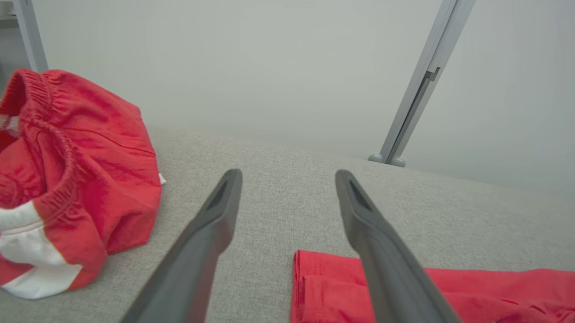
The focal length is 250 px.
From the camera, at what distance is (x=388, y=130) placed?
0.668 metres

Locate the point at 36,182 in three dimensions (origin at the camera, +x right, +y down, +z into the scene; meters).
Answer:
(-0.190, 0.016, 0.184)

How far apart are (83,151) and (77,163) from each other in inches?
0.56

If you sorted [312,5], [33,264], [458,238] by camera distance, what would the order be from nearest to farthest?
[33,264] < [458,238] < [312,5]

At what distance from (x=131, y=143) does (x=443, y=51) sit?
65.7cm

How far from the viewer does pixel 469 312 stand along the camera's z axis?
0.601 feet

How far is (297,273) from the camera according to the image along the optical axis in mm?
202

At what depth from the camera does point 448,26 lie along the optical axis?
0.530 m

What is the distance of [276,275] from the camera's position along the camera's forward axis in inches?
8.06

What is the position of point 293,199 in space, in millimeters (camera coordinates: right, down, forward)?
(7, 44, 288)

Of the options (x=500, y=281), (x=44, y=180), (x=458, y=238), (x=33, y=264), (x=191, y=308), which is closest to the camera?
(x=191, y=308)

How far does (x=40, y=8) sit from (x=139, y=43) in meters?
0.266

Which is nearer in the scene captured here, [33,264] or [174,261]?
[174,261]

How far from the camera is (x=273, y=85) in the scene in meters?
0.639

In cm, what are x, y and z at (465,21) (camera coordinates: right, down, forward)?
(39.8, -31.5, 51.8)

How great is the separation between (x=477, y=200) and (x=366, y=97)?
36.4cm

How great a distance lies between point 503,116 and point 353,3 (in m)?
0.490

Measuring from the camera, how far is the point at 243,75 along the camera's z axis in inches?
24.97

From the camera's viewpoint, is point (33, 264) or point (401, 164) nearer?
point (33, 264)

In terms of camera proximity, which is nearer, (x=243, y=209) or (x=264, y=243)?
(x=264, y=243)

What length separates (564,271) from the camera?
229mm

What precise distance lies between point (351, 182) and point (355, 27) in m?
0.569

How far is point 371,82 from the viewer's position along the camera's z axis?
1.993 feet
